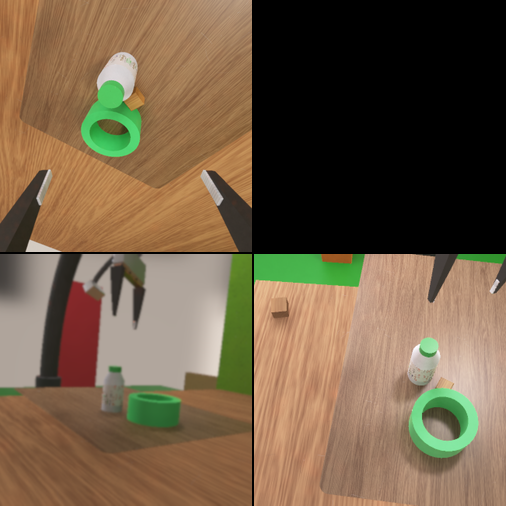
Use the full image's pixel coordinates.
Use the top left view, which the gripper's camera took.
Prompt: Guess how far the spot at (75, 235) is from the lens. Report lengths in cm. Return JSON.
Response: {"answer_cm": 78.6}

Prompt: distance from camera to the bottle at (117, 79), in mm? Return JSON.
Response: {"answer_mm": 192}

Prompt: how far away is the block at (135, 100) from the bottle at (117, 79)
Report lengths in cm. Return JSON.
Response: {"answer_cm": 8.5}

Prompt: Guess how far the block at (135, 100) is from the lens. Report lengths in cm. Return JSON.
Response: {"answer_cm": 27.3}

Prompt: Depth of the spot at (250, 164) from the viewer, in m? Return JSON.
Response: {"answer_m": 0.360}

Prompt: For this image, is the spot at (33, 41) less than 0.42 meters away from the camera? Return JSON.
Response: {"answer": true}

